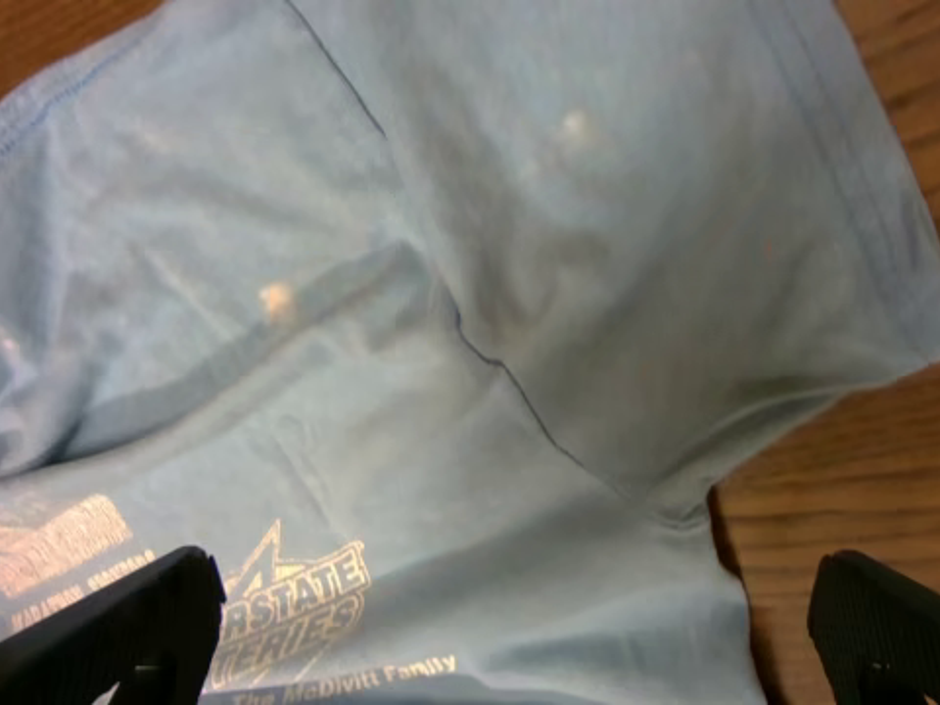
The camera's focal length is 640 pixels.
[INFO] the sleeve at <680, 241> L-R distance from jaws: 0.043 metres right.
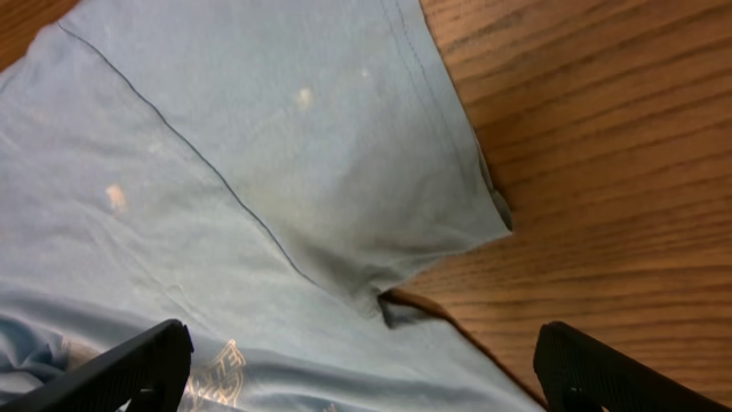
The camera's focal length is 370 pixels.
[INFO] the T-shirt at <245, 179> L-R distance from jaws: 0.065 metres left.
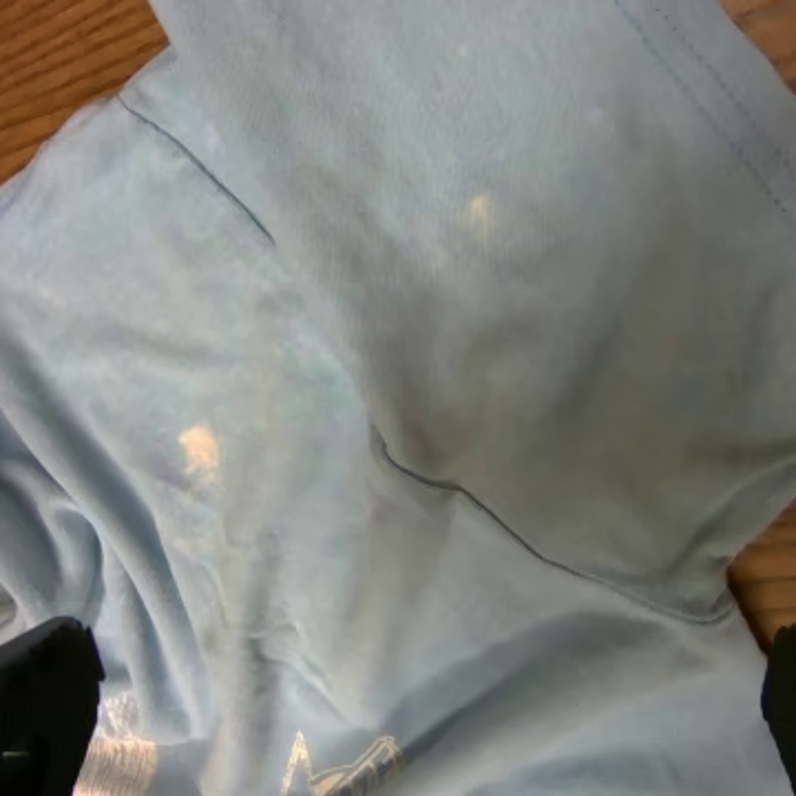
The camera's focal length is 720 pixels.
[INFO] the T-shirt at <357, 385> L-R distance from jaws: 0.021 metres left.
